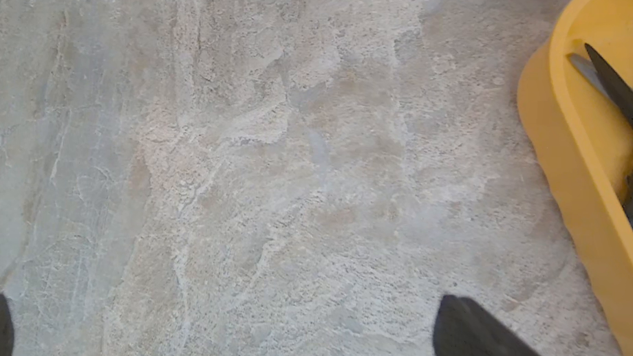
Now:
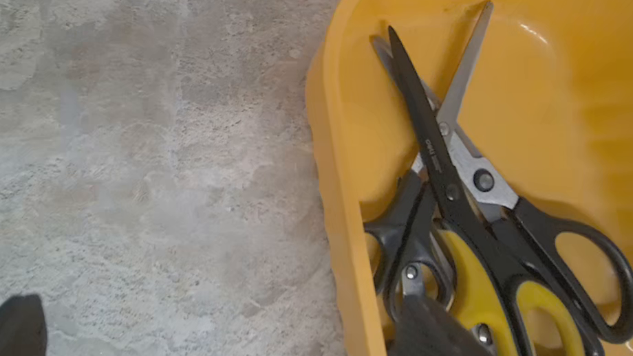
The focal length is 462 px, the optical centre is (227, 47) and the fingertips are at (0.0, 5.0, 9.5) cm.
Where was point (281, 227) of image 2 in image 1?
[520, 230]
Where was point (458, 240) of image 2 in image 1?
out of view
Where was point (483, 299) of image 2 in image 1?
out of view
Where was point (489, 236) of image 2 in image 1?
out of view
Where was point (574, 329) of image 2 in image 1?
out of view
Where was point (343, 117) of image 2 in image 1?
[580, 125]
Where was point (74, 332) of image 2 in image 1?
[360, 330]
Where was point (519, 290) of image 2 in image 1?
out of view
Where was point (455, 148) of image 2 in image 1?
out of view
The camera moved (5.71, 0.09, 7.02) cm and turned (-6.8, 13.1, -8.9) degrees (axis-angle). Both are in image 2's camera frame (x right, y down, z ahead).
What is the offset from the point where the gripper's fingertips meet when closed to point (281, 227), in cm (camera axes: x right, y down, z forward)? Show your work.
Match in image 1: (520, 230)
Lens distortion: small
Corrected for the turn = (520, 230) rotated by (6.8, -13.1, 8.9) degrees = (358, 184)
Disparity in x = 358 − 281 = 77 px
Pixels from centre = 358 − 227 = 131 px
Depth = (focal length × move right − pixels from centre × move ahead) ÷ disparity = (462 × 5.71 − 131 × 7.02) ÷ 77 = (2638.02 − 919.62) ÷ 77 = 1718.4 ÷ 77 = 22.3 cm
Right of the camera ≈ 2.6 cm
Down from the camera ≈ 8.1 cm
From the fingertips = (right, down, depth) − fingertips = (2.6, 8.1, 22.3) − (0.0, 5.0, 9.5) = (2.6, 3.1, 12.8) cm
If I closed now, would that point be between the fingertips? no
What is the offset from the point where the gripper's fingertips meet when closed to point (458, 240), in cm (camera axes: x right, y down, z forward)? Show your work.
Match in image 1: out of view, so can't triangulate
Depth by eye ≈ 20.2 cm
Right of the camera ≈ 10.1 cm
Down from the camera ≈ 7.9 cm
From the fingertips = (right, down, depth) − fingertips = (10.1, 7.9, 20.2) − (0.0, 5.0, 9.5) = (10.1, 2.9, 10.7) cm
If I closed now, would that point be between the fingertips? no
